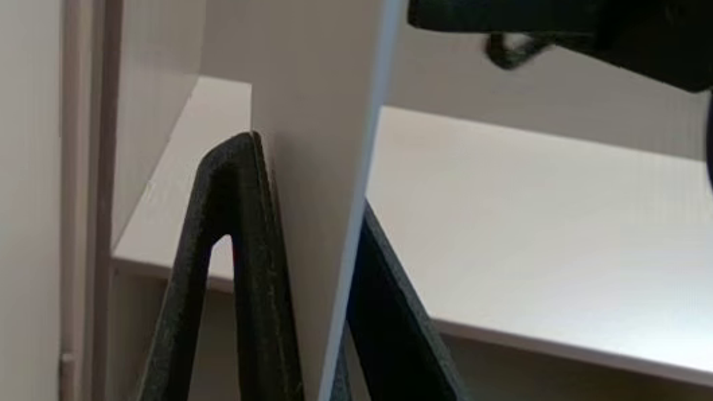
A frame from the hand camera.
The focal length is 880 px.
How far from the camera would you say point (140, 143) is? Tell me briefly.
The camera sees point (140, 143) at a depth of 87.0 centimetres.
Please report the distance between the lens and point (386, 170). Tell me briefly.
From the lens, point (386, 170) is about 106.9 centimetres away.
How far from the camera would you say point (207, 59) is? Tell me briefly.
The depth of point (207, 59) is 114.5 centimetres.
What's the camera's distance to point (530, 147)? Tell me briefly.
Point (530, 147) is at a depth of 118.8 centimetres.
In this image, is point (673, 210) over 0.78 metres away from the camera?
yes
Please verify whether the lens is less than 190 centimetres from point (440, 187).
yes
